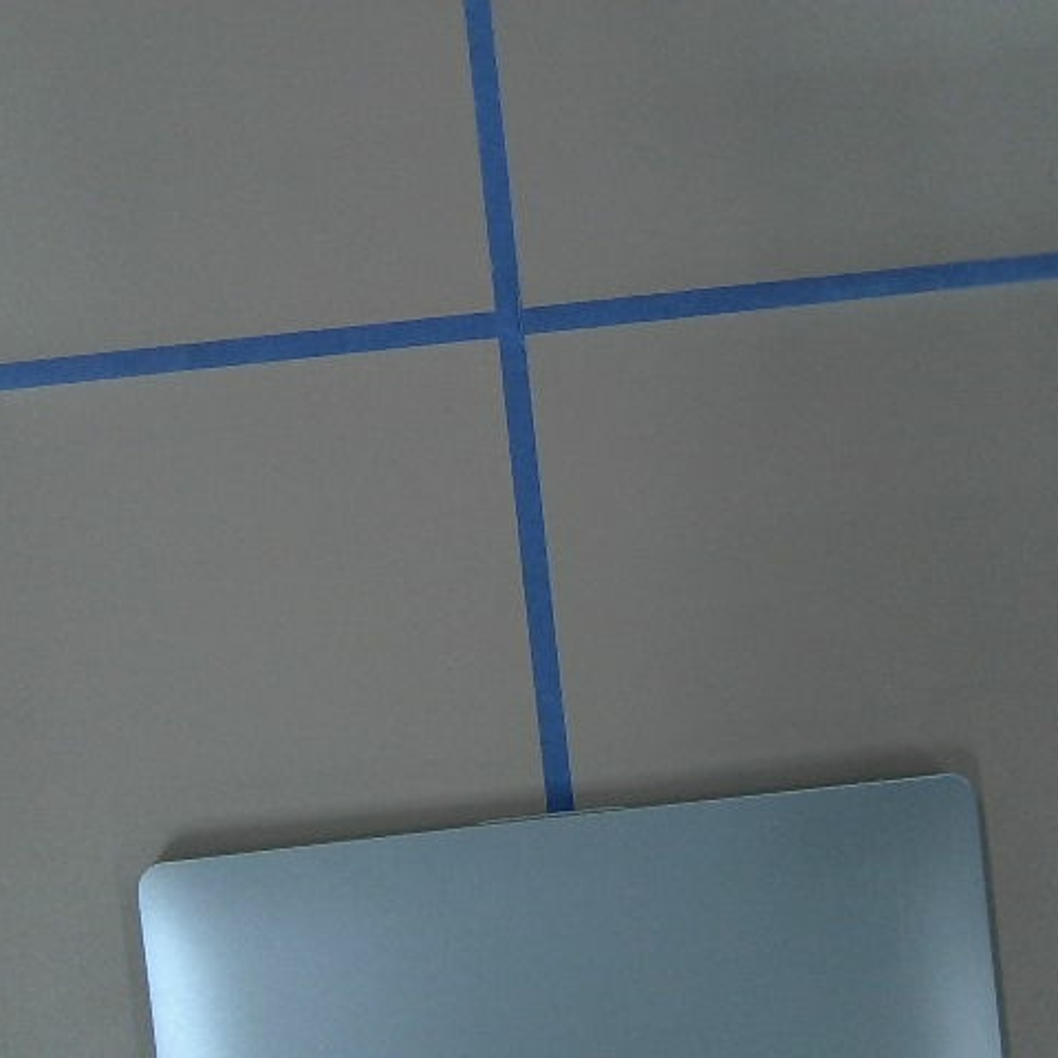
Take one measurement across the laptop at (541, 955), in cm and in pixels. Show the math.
Physical size ~ 30.2 cm
Opposite edges: (150, 992), (989, 914)
Size in pixels = sqrt((989 - 150)**2 + (992 - 914)**2) = 843 px
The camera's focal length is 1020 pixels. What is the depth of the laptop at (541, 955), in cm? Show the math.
Depth = focal length * physical size / size in pixels = 1020 * 30.2 / 843 = 36.5 cm
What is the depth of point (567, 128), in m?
0.379
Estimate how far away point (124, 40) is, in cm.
38.0
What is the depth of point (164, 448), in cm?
38.2
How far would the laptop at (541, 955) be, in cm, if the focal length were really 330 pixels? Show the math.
Depth = focal length * physical size / size in pixels = 330 * 30.2 / 843 = 11.8 cm
